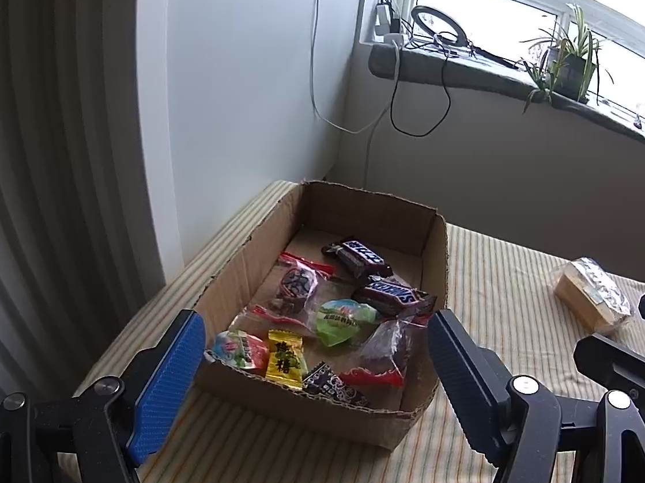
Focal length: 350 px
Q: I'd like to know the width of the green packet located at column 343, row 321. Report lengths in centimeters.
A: Around 4.8 centimeters across.
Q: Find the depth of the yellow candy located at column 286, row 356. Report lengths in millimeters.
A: It's roughly 249 millimeters from the lens.
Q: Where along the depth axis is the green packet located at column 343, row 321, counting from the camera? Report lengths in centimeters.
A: Maybe 28.4 centimeters.
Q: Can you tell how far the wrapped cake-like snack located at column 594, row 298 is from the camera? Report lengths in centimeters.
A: 31.7 centimeters.
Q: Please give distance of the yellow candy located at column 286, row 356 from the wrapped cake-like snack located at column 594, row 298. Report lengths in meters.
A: Approximately 0.361 meters.
